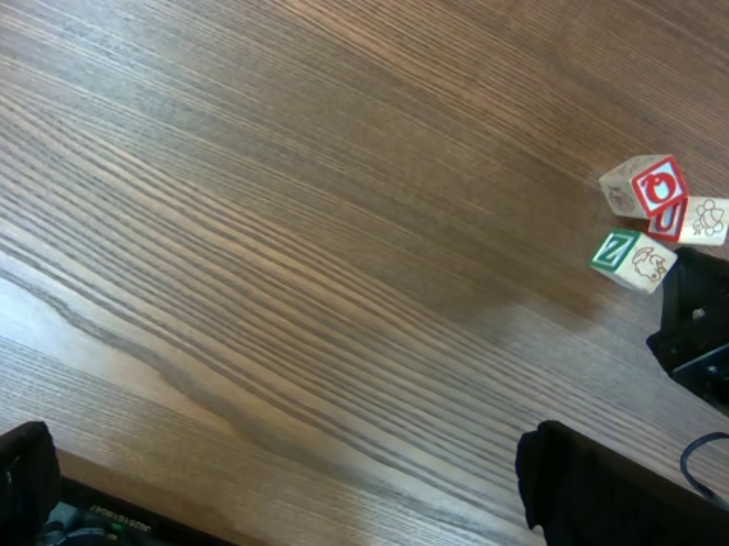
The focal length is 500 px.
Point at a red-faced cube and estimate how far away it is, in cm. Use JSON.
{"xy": [644, 187], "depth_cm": 30.1}
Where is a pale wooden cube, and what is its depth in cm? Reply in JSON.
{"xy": [634, 260], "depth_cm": 31.0}
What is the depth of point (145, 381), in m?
0.34
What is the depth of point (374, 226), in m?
0.33
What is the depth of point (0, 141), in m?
0.31
